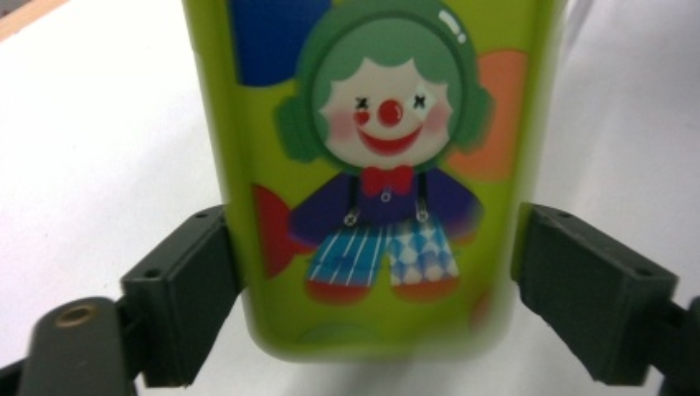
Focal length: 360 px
In the depth comparison of point (258,170) and point (136,251), the closer one is point (258,170).
The actual distance between point (22,340) and point (136,251) is close to 5 centimeters.
The range from the camera to point (415,91) is 7 centimeters.
